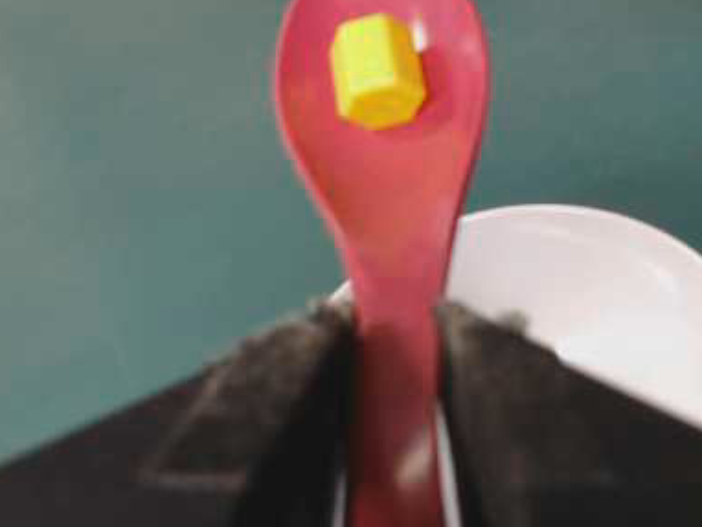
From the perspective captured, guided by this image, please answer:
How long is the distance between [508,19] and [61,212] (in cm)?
21.5

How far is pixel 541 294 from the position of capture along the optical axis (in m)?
0.41

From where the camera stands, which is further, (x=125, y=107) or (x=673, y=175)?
(x=125, y=107)

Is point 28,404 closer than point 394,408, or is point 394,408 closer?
point 394,408

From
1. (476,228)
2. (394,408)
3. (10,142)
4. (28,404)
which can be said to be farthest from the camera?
(10,142)

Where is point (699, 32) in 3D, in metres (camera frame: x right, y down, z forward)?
(0.145, -0.096, 0.492)

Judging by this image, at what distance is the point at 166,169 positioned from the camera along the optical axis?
0.54 meters

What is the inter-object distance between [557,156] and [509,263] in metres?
0.09

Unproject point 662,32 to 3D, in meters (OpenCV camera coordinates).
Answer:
(0.131, -0.097, 0.498)

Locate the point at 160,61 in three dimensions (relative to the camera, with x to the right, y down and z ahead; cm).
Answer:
(-9.0, -9.6, 57.3)

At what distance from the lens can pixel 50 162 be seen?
1.829ft

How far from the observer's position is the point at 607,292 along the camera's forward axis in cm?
39.8

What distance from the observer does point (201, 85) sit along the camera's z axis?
55.8cm

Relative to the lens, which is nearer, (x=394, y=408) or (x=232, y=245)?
(x=394, y=408)

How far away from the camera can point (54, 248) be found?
526 mm

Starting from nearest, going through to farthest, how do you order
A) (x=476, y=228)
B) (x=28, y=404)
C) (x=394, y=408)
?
1. (x=394, y=408)
2. (x=476, y=228)
3. (x=28, y=404)

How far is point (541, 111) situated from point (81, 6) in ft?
0.83

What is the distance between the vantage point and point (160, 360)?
0.48 metres

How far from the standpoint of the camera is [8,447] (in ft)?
1.55

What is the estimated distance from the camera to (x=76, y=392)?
1.573 ft

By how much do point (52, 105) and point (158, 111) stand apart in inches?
2.31

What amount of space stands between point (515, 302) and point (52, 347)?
0.652 feet

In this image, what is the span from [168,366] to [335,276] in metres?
0.07
